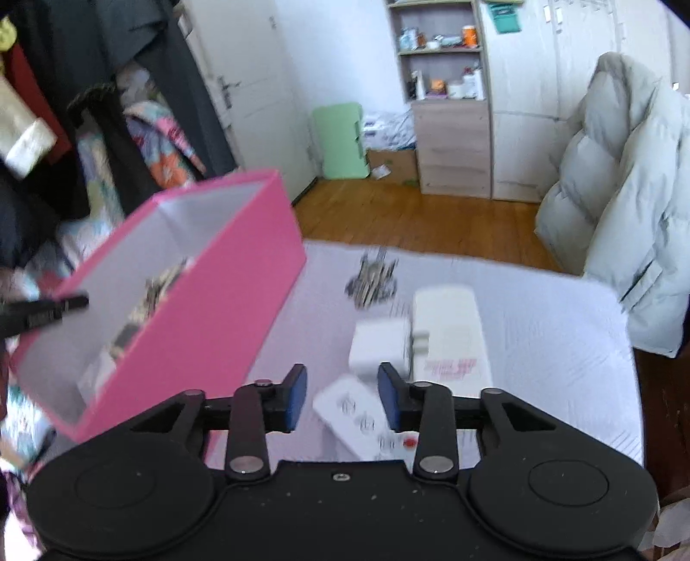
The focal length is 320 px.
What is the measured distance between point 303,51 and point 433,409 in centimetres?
243.9

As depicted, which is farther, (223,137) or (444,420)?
(223,137)

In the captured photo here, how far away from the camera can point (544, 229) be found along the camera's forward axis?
0.751 metres

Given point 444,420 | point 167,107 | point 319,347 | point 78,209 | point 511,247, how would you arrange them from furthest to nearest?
1. point 511,247
2. point 167,107
3. point 78,209
4. point 319,347
5. point 444,420

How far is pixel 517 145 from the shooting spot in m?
1.423

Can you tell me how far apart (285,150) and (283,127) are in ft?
0.541

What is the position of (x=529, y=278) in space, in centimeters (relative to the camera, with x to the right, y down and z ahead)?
(18.2, -2.0, 27.4)

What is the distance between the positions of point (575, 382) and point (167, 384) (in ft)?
0.939

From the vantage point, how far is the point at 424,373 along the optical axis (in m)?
0.211

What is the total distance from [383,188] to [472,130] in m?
0.761

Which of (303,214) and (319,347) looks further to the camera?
(303,214)

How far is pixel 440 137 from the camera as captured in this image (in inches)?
63.74

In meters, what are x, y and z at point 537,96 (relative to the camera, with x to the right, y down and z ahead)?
(1.007, -1.035, 1.173)

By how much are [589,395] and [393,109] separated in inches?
84.25

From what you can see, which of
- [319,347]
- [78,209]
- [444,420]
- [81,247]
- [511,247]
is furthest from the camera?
[511,247]

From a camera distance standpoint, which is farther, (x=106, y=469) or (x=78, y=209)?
(x=78, y=209)

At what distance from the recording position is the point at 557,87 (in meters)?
1.081

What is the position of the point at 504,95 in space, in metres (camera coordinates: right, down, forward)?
(0.846, -1.056, 1.260)

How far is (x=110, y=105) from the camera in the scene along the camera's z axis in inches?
26.83

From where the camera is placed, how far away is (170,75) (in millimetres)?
700

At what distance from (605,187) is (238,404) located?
0.802 m

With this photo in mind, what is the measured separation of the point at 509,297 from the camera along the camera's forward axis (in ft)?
0.862

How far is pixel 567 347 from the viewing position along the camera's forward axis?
0.693 feet
